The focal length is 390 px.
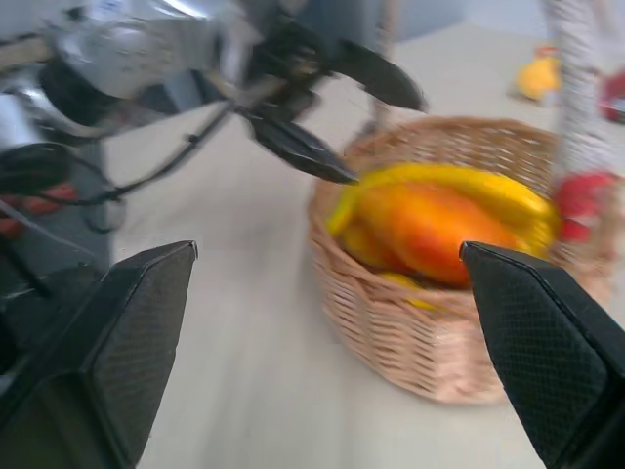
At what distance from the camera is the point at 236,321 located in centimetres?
30.3

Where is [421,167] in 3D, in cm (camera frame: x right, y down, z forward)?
(7.8, -4.5, 26.2)

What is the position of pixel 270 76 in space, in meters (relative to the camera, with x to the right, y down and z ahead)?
(-0.022, -0.094, 0.230)

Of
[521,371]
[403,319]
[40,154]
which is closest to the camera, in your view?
[521,371]

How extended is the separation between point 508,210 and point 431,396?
118 mm

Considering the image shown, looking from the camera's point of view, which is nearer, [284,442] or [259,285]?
[284,442]

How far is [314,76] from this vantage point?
234mm

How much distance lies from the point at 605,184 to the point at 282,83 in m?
0.175

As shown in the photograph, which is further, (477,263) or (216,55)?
(216,55)

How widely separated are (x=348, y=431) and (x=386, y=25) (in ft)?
0.797

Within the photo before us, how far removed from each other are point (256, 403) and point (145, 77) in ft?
0.758

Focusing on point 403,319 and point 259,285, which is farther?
point 259,285

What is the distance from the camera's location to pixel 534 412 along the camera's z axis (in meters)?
0.070

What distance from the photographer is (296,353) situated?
0.272m

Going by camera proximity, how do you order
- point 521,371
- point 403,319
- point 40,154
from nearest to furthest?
1. point 521,371
2. point 403,319
3. point 40,154

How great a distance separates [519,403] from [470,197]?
0.189 m

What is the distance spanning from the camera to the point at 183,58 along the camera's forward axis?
25.1cm

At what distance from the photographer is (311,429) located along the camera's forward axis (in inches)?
9.21

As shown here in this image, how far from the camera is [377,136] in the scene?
28.3 cm

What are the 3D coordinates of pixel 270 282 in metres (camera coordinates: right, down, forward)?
(-0.031, 0.041, 0.326)

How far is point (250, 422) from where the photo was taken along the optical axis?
0.799 ft

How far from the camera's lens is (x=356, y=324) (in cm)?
22.0
